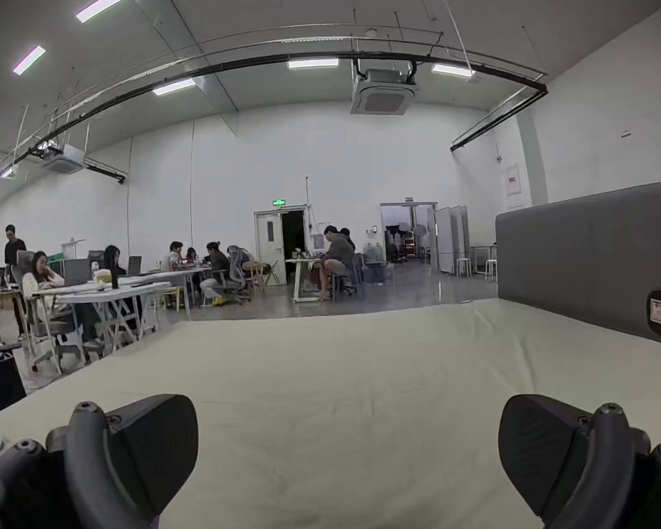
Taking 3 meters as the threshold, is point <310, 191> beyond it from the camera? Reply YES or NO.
YES.
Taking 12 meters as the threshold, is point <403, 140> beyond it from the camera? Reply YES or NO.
NO.
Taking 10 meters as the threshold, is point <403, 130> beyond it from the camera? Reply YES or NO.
NO.
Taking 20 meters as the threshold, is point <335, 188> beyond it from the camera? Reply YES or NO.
NO.
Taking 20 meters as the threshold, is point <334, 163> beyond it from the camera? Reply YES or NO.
NO.
